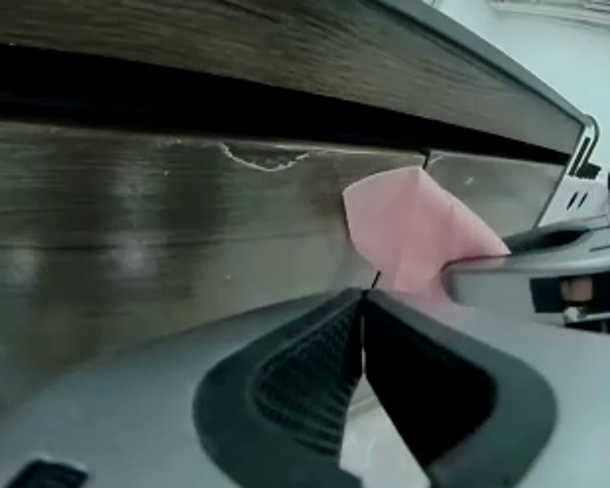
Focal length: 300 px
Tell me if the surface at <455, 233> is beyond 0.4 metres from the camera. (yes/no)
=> no
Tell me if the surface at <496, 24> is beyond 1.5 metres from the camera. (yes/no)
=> yes
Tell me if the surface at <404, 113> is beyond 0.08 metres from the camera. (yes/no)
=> yes
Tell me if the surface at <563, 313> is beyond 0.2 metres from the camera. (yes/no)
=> no
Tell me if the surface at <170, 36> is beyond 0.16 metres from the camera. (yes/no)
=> no
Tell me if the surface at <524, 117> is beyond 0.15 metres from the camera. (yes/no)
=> yes
